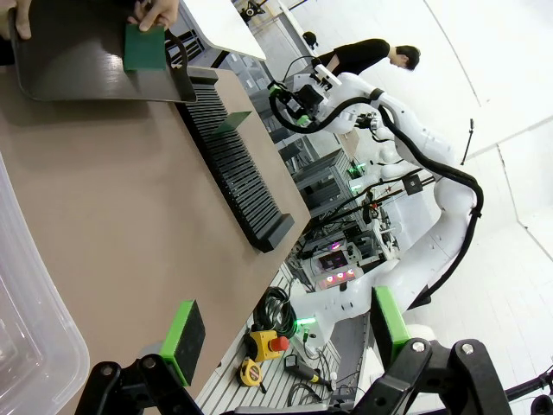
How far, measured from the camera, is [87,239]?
1.236ft

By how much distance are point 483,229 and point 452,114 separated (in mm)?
1768

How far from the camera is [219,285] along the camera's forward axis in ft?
1.896

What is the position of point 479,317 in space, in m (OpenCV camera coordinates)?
(2.340, 1.219, 2.946)

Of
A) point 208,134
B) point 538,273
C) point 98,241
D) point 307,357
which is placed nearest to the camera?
point 98,241

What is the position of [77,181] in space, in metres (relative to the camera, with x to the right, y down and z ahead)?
(-0.289, -0.044, 0.390)

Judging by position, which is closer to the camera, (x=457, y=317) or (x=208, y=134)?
(x=208, y=134)

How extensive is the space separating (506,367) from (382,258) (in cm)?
174.4

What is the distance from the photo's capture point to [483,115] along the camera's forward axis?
3375 millimetres

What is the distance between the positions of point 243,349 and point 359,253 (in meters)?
2.245

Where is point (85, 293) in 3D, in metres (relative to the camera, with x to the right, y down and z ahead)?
(-0.247, 0.105, 0.343)

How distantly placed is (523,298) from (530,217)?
61.48 inches

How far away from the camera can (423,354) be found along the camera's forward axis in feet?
0.284

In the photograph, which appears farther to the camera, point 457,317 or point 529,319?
point 457,317

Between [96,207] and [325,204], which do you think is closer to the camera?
[96,207]

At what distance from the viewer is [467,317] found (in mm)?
3074

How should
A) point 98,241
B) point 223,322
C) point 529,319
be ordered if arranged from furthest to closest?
point 529,319
point 223,322
point 98,241

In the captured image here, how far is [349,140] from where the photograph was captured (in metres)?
2.538

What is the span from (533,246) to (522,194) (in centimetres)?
84.6

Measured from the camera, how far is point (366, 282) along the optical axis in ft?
2.991

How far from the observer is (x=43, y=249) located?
312 mm

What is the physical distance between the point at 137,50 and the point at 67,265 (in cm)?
42.4

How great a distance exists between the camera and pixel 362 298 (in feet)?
2.921
